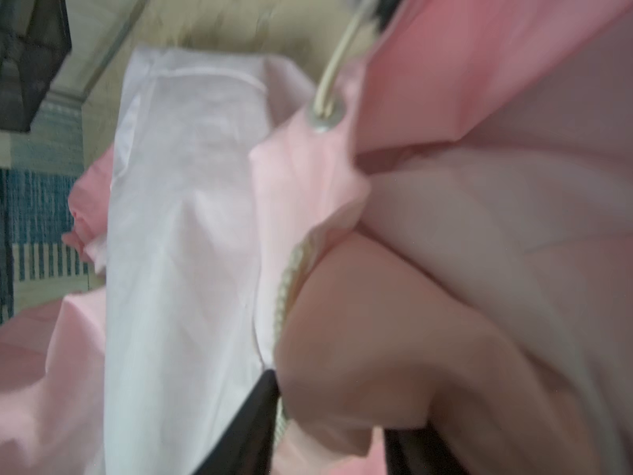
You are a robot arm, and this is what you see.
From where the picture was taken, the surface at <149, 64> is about 208mm away.
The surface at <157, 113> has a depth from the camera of 182mm.
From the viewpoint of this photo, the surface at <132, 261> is 170mm away.
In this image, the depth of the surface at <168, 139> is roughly 170mm.
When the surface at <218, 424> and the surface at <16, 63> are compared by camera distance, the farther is the surface at <16, 63>.
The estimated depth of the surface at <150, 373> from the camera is 152mm.
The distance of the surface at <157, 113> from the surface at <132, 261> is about 92mm.
